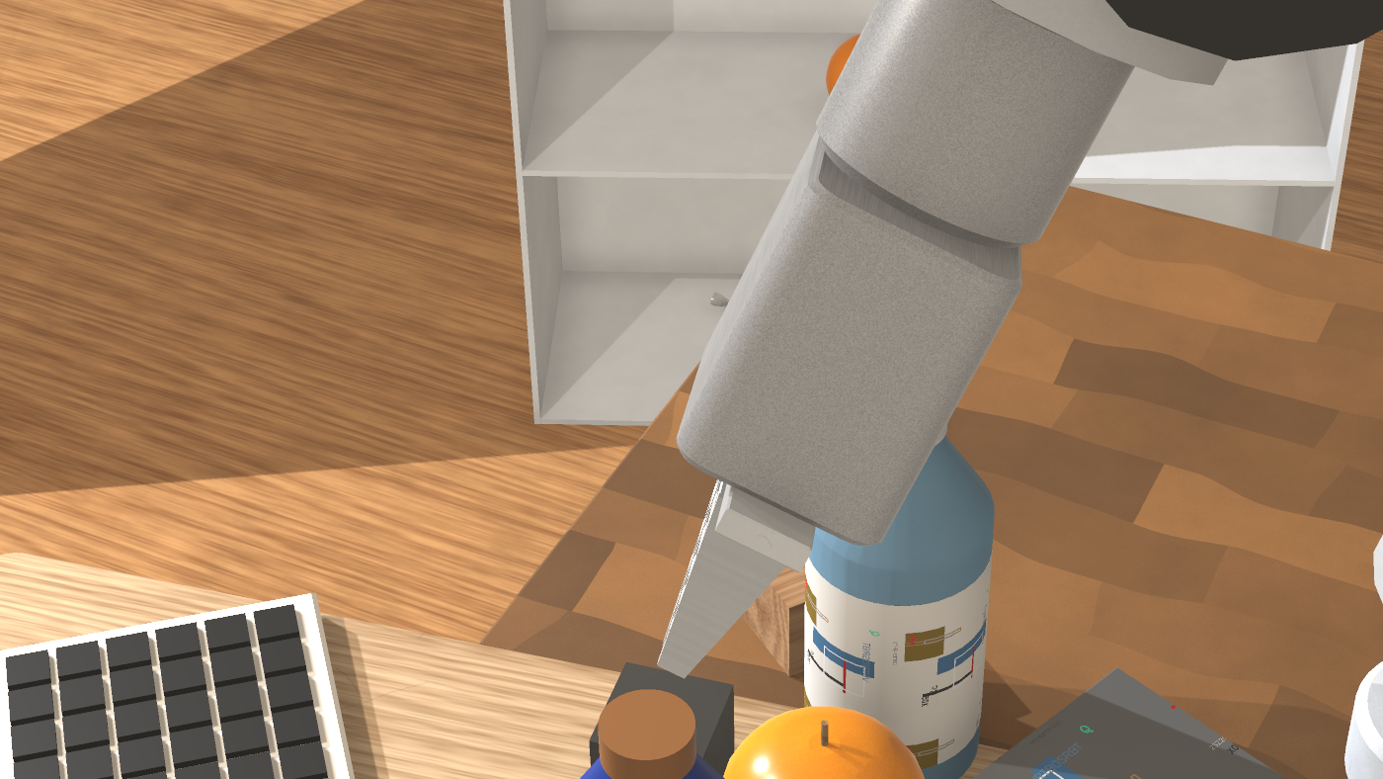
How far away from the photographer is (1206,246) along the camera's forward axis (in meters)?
1.239

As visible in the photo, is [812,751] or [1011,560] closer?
[812,751]

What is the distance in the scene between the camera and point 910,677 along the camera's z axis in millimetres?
933

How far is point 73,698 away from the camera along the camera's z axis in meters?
0.998

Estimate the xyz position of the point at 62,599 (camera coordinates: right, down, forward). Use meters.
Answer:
(-0.253, 0.084, 1.065)

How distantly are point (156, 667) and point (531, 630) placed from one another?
0.146 meters

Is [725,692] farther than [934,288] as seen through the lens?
Yes

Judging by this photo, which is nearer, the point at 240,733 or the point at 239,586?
the point at 240,733

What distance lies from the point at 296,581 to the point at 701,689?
1348 mm

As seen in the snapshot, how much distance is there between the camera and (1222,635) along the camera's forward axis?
40.88 inches

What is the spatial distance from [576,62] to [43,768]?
148.0 cm

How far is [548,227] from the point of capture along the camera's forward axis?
246.3 cm

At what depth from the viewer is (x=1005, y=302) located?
516 mm

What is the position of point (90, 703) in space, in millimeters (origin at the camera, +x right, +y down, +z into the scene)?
(-226, 118, 996)

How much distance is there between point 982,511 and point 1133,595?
16.6 cm

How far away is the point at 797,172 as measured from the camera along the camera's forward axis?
0.564m

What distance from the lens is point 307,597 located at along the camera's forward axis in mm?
1043

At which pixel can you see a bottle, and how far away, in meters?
(909, 617), 0.915 meters
